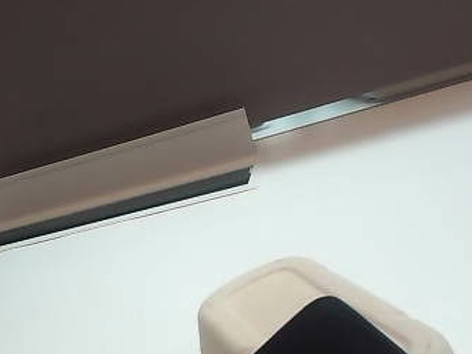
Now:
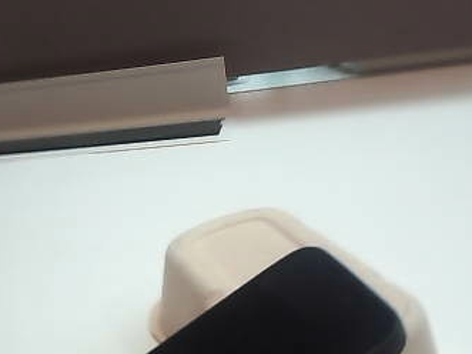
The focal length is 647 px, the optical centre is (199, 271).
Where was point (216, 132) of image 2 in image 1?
[245, 180]
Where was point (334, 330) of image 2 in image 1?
out of view
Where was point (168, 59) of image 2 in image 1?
[193, 118]
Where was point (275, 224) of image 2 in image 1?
[299, 273]
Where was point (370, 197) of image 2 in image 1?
[399, 226]
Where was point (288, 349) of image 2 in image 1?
out of view
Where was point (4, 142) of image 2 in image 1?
[51, 219]
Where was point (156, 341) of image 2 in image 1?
out of view
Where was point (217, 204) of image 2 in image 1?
[251, 254]
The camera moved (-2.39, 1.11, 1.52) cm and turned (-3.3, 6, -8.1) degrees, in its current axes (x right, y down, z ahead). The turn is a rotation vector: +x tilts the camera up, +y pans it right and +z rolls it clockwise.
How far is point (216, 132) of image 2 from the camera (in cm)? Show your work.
In image 1: (245, 180)
Lens distortion: small
With the camera's turn undone = (245, 180) rotated by (3.3, -6, 8.1) degrees = (193, 145)
Parallax in x = 193 − 216 = -23 px
Pixels from centre = 193 − 199 = -6 px
Depth = (focal length × move right − pixels from centre × move ahead) / parallax = (647 × (-2.39) − (-6) × 1.52) / (-23) = (-1546.33 − (-9.12)) / (-23) = -1537.21 / (-23) = 66.8 cm
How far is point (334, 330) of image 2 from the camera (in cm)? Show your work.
In image 1: out of view, so can't triangulate
Depth ≈ 25.1 cm
